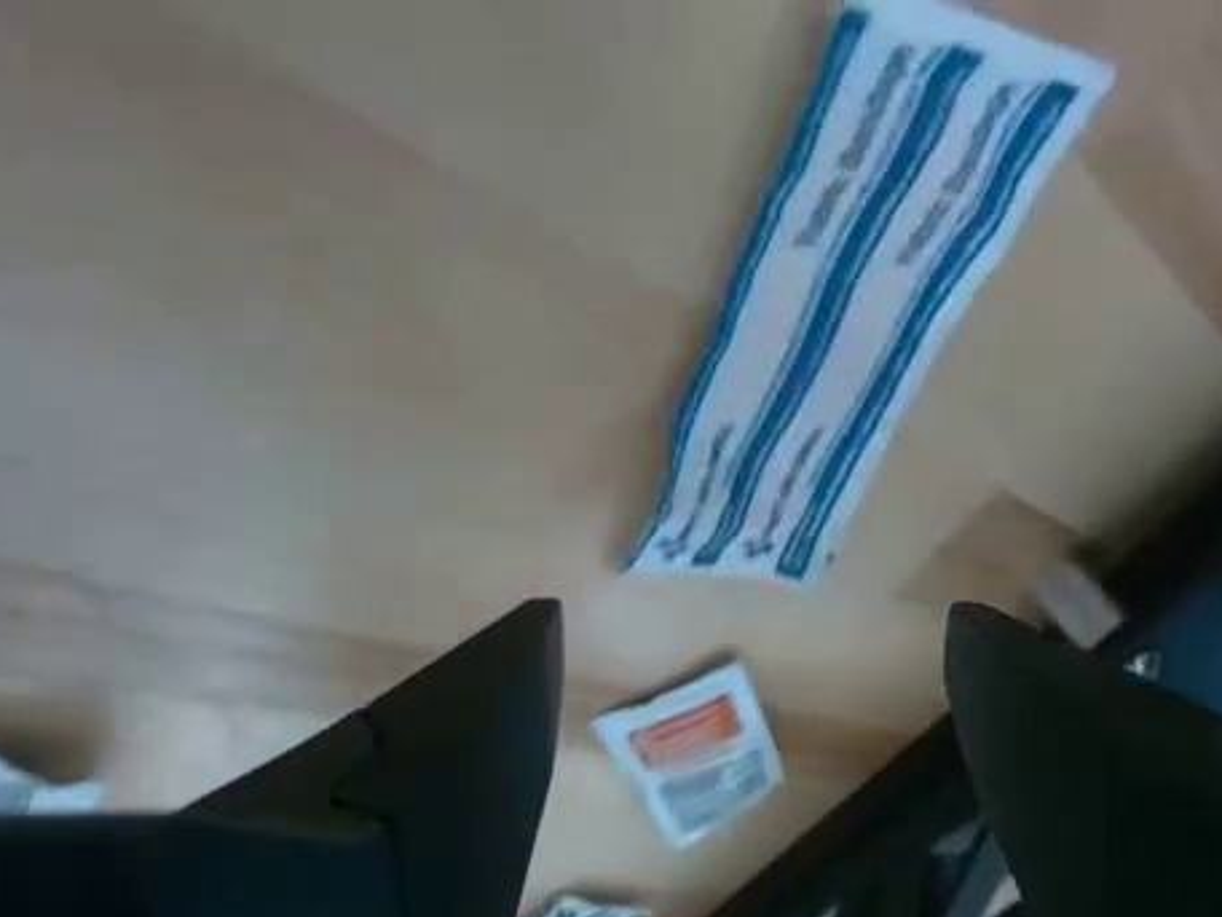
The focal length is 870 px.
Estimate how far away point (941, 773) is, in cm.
20.8
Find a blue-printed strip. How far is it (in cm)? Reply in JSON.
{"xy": [1057, 95], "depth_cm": 10.0}
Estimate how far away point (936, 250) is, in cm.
10.9
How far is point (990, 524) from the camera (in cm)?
15.5
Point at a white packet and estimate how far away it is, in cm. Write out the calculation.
Position in the image: (687, 741)
Edge pixels: (634, 784), (768, 731)
Apparent span = √((768 − 634)² + (784 − 731)²) = 144 px
True span ≈ 2.9 cm
Distance = focal length × true span ÷ apparent span = 870 × 2.9 ÷ 144 = 17.5 cm
